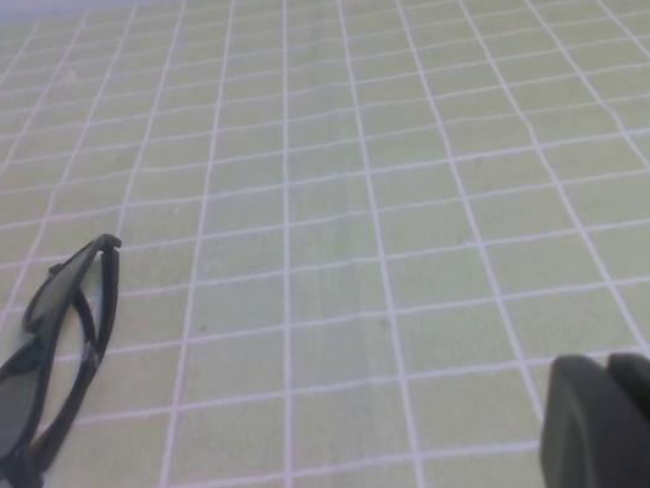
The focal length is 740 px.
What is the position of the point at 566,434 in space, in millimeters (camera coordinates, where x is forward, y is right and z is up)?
(106, 35, -28)

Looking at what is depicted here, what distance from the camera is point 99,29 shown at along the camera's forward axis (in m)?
0.730

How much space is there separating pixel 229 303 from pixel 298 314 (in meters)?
0.037

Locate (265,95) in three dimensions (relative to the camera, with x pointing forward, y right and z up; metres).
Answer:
(0.552, -0.044, 0.109)

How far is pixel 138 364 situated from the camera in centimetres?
34.2

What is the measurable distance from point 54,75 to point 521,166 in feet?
1.403

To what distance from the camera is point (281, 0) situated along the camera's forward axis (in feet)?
2.335

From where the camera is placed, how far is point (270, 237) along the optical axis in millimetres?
407

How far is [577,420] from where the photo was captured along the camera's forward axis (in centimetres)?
9.9

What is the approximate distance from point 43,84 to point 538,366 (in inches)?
19.84

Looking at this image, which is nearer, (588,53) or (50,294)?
(50,294)

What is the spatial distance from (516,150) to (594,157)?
0.044 meters

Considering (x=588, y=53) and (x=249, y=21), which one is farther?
(x=249, y=21)

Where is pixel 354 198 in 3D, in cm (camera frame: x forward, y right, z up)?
(42.7, 1.7, 2.6)

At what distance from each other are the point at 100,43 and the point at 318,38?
21.8 centimetres

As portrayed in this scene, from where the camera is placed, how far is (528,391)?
0.298 metres

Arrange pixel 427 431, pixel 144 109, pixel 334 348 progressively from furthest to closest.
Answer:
1. pixel 144 109
2. pixel 334 348
3. pixel 427 431

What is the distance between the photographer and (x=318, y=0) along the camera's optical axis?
69.5 cm

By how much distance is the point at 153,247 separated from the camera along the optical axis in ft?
1.356

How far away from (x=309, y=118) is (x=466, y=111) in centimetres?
10.6

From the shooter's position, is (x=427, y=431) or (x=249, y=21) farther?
(x=249, y=21)

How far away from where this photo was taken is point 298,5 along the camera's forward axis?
0.691m

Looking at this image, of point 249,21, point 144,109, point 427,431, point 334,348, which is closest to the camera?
point 427,431
